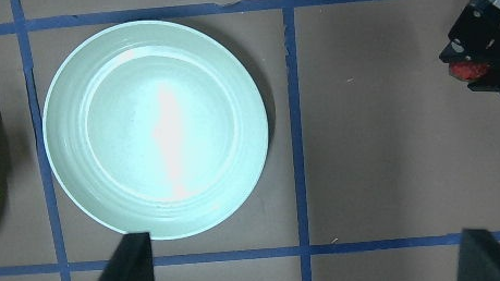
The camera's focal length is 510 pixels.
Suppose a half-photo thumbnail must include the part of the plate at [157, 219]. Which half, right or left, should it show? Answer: left
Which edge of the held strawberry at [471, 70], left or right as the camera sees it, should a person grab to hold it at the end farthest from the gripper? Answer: right
